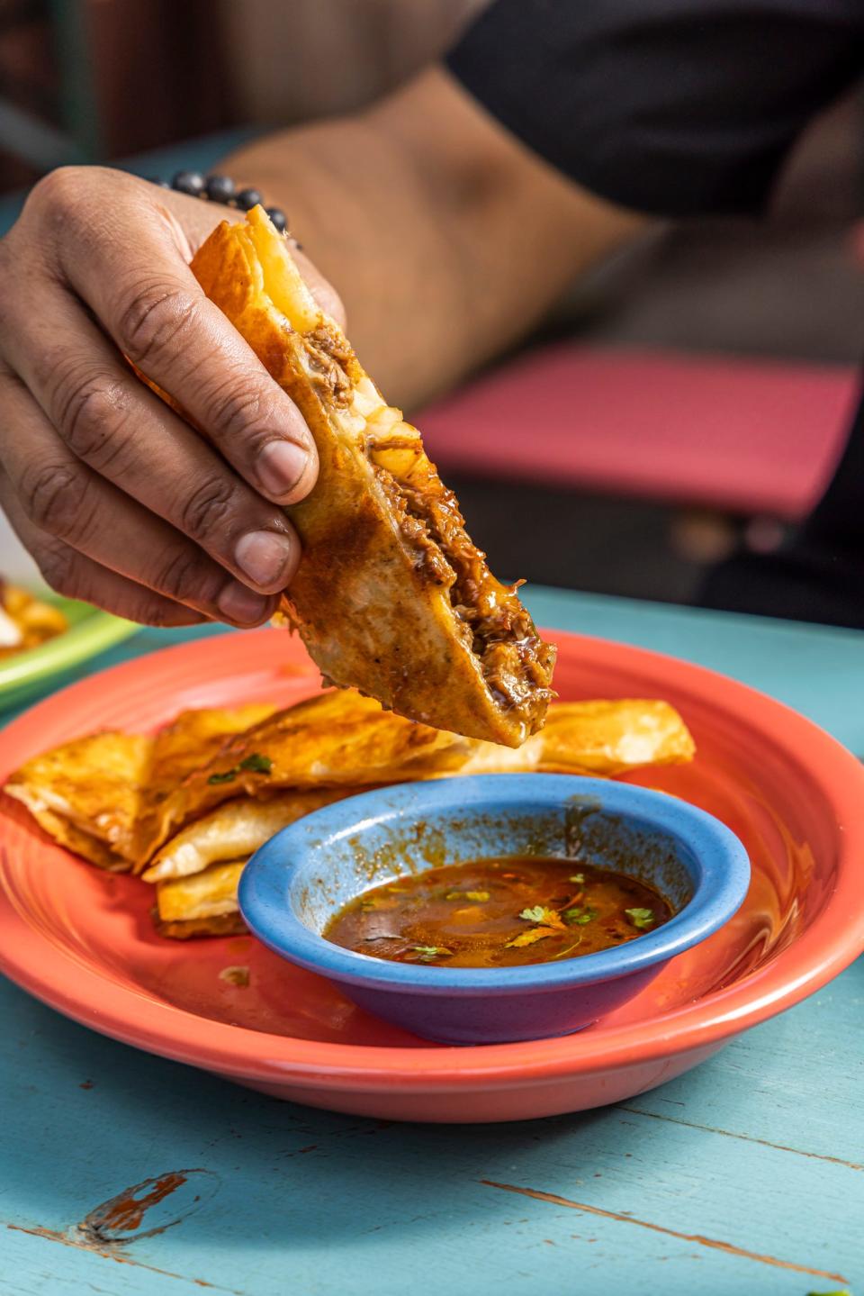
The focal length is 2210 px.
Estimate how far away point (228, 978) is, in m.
0.503
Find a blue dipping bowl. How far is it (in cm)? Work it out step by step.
Position in the image: (489, 832)
Opposite edges: (239, 906), (749, 879)
Apparent size = sqrt((749 - 239)**2 + (906 - 879)**2) = 511 px
Actual size ~ 11.2 cm
Depth = focal length * actual size / apparent size = 2210 * 11.2 / 511 = 48.4 cm
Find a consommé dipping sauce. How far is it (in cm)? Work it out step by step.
Position in the image: (498, 912)
Opposite edges: (324, 930), (669, 905)
Apparent size = sqrt((669 - 324)**2 + (930 - 905)**2) = 346 px
Actual size ~ 7.7 cm
Depth = focal length * actual size / apparent size = 2210 * 7.7 / 346 = 49.2 cm
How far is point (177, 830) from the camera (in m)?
0.542
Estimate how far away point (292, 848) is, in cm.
49.4
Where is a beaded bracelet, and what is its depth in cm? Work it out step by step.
Position in the image: (223, 194)
Opposite edges: (150, 176), (301, 244)
Apparent size = sqrt((301 - 150)**2 + (244 - 176)**2) = 166 px
Actual size ~ 4.8 cm
Depth = focal length * actual size / apparent size = 2210 * 4.8 / 166 = 63.9 cm
